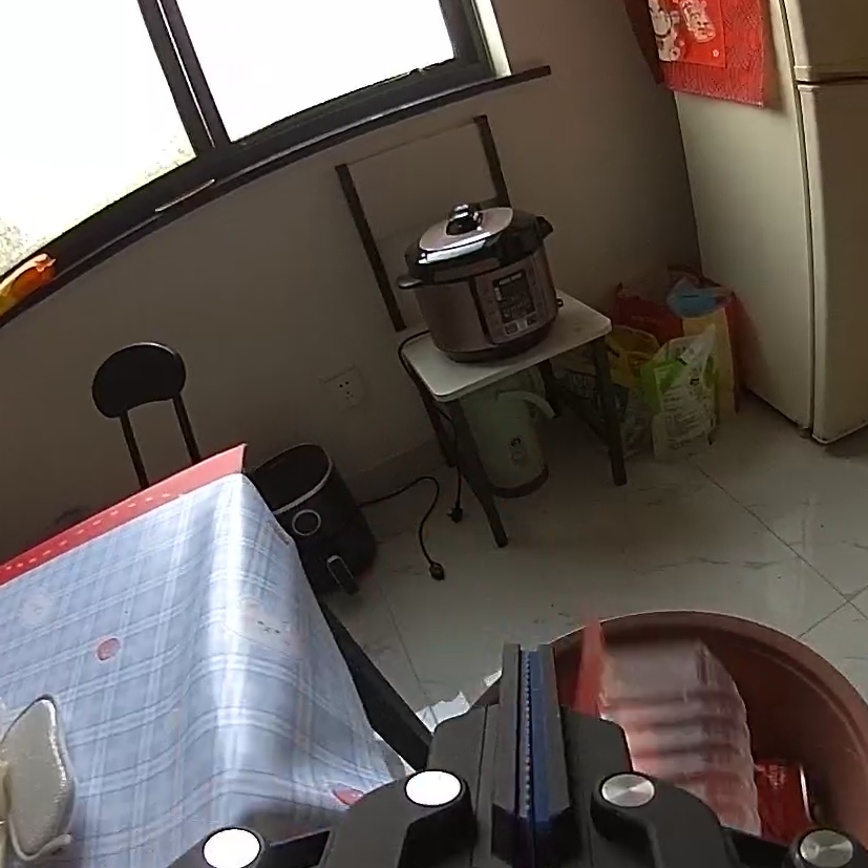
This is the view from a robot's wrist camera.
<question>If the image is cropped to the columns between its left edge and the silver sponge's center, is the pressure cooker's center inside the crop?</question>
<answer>no</answer>
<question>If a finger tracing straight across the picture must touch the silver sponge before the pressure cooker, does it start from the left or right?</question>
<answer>left</answer>
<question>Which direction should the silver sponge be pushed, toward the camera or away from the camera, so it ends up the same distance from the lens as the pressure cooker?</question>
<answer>away from the camera</answer>
